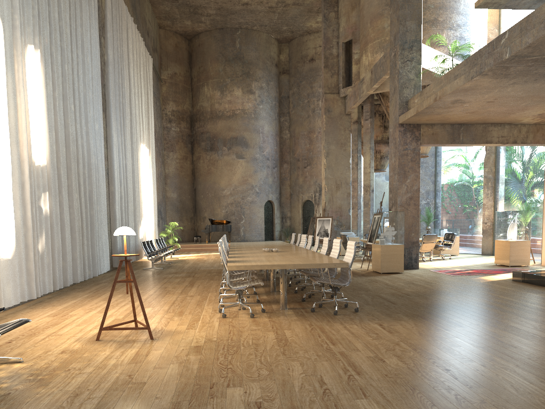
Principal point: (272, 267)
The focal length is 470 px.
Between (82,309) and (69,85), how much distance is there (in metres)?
5.48

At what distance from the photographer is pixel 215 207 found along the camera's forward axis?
25.6 meters

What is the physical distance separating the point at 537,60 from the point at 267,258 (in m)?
5.44

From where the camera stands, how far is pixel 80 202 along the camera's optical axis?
10.6 meters

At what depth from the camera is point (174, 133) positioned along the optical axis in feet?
83.1

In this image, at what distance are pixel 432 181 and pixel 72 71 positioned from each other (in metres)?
14.0

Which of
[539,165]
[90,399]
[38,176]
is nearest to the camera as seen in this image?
[90,399]

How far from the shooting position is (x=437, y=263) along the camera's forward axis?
1423 cm

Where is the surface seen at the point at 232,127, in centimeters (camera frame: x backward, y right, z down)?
(-2500, -212, -749)

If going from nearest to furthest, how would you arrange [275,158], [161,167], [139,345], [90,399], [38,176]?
[90,399], [139,345], [38,176], [161,167], [275,158]

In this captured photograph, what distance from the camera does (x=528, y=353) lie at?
4.51 m

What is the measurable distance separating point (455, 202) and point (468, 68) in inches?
1100

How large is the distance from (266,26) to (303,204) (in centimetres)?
953

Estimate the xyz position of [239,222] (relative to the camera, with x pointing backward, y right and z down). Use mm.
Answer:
(-25488, -1813, -2475)

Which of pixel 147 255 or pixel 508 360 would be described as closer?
pixel 508 360

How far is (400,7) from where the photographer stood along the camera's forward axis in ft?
39.4

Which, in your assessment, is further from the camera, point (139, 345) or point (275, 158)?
point (275, 158)

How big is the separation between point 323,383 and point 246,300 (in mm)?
3653

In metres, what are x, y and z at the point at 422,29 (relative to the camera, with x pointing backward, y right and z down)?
(-14.89, 4.79, -7.60)

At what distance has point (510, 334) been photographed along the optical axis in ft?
17.4

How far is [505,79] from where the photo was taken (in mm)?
8536

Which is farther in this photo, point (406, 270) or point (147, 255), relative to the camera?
point (147, 255)

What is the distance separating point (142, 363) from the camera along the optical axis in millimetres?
4386
